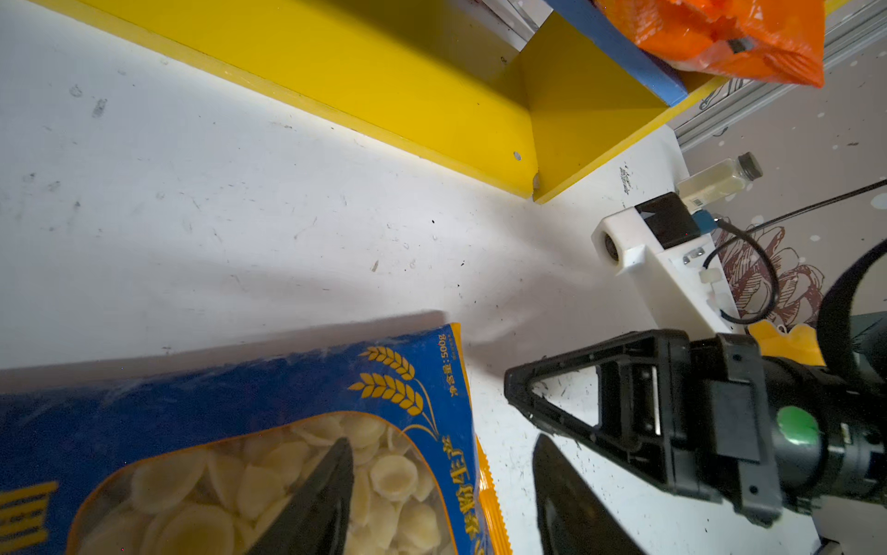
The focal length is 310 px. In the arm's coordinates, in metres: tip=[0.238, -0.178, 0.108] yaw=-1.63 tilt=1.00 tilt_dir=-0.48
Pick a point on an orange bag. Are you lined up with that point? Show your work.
Orange bag: pixel (750, 39)
Where the gripper would land if it went straight down: (370, 437)
Offset right in the picture ~ 0.116 m
Offset up in the picture ~ 0.160 m
Picture right, in the arm's axes = (cos(yaw), sin(yaw)) = (cos(-1.63), sin(-1.63)) = (-0.059, -0.998)
Picture up, in the arm's axes = (-sin(yaw), cos(yaw)) = (0.998, -0.059)
Move = offset right * picture right + offset up * picture up = 0.116 * (-0.059, -0.998) + 0.160 * (0.998, -0.059) = (0.153, -0.125) m
New position = tip + move = (0.238, -0.178) + (0.153, -0.125) = (0.391, -0.303) m
Length of the move = sqrt(0.153**2 + (-0.125)**2) = 0.198 m
Lined up (within 0.02 m)? 0.198 >= 0.02, so no
